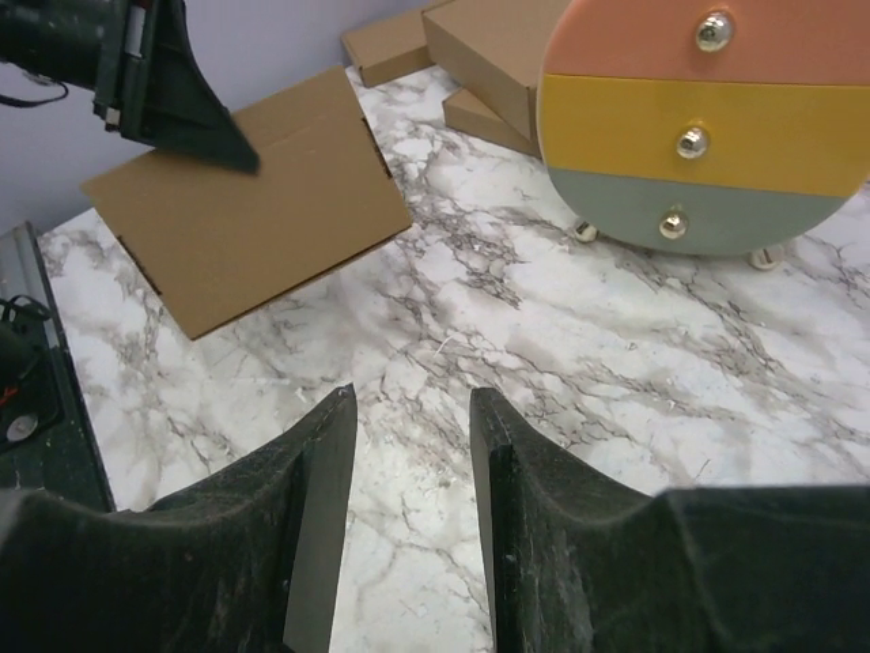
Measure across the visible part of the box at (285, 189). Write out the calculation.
Actual size ≈ 19.3 cm
Opposite edges: (137, 262), (376, 146)
Size in the image = √((376 - 137)² + (262 - 146)²) = 266 px
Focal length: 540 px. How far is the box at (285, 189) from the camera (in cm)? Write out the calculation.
Distance = focal length × actual size / size in the image = 540 × 19.3 / 266 = 39.2 cm
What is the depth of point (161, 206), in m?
0.374
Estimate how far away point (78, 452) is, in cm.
48.7
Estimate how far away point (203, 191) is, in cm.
37.8
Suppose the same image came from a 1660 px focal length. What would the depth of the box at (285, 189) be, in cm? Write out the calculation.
Distance = focal length × actual size / size in the image = 1660 × 19.3 / 266 = 120.4 cm
